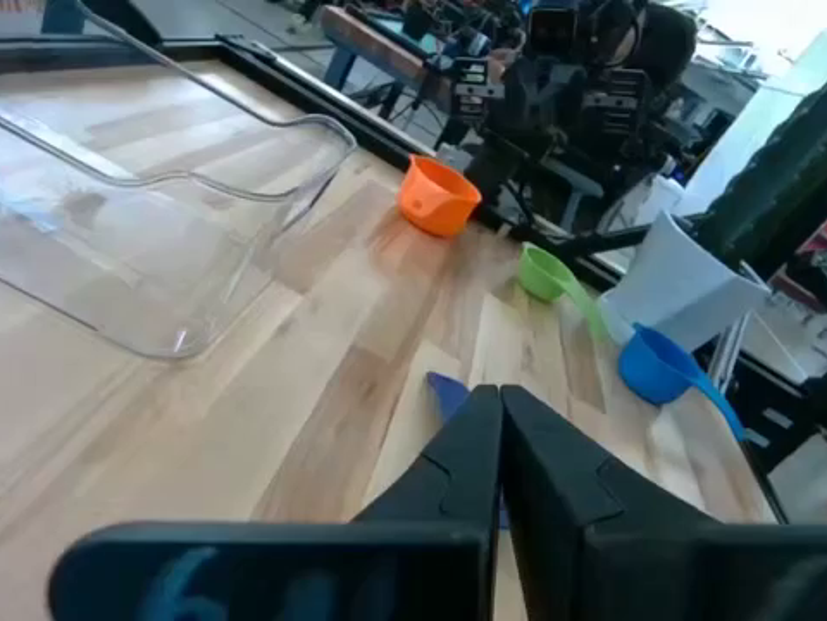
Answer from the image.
> I'd like to know the width of the orange cup at pixel <440, 197>.
[a] 34.7 cm
[b] 12.5 cm
[c] 20.8 cm
[d] 7.5 cm
d
